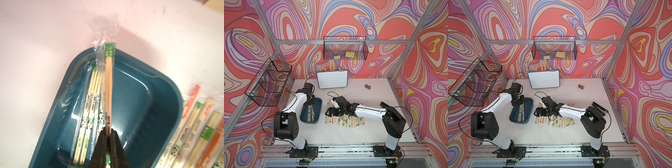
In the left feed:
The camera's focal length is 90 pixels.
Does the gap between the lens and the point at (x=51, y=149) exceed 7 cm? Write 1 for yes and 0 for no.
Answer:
1
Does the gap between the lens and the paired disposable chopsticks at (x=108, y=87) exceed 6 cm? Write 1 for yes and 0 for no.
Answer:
1
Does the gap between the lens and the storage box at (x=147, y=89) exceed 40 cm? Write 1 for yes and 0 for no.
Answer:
0
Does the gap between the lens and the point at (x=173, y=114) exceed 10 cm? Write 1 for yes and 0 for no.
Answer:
1
